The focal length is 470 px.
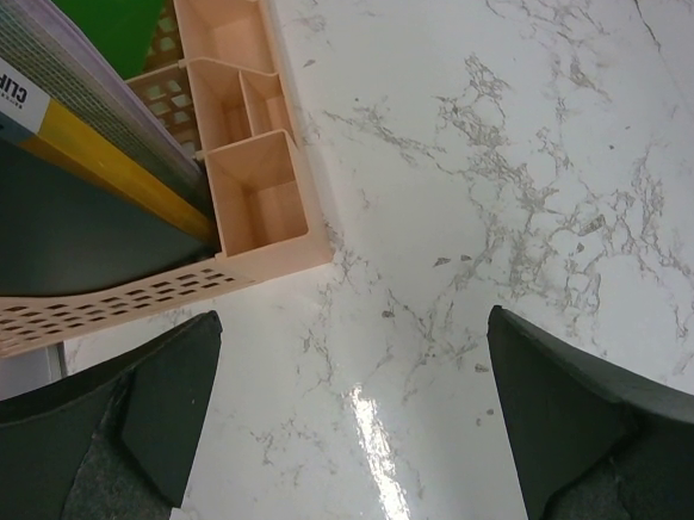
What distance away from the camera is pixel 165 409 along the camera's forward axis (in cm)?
10.7

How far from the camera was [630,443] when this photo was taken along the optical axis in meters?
0.071

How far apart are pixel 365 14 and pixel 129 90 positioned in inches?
10.95

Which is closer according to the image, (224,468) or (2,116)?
(2,116)

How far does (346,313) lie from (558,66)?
0.944 ft

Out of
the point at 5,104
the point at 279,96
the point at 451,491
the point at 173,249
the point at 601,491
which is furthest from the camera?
the point at 279,96

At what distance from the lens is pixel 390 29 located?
44.1 centimetres

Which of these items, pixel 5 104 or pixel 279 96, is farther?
pixel 279 96

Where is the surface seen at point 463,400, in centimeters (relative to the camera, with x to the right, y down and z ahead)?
(9.2, 11.0, 36.5)

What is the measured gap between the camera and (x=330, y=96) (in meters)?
0.436

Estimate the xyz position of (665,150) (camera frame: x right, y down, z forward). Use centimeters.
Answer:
(26.6, -9.1, 38.0)

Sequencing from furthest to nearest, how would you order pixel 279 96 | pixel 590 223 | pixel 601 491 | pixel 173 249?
pixel 279 96
pixel 590 223
pixel 173 249
pixel 601 491

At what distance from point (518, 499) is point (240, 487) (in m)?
0.218

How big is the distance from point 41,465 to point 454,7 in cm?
47.8

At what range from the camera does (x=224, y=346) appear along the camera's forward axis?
40.3 cm

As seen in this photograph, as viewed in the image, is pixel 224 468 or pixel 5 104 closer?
pixel 5 104

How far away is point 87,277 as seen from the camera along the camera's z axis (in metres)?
0.303

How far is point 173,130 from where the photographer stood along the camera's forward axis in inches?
16.96

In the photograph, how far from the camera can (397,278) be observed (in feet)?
1.288

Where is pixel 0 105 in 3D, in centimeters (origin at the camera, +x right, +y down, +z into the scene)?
(-13.2, -5.9, 17.9)

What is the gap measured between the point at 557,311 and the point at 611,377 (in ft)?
0.996

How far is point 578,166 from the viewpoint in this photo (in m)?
0.388
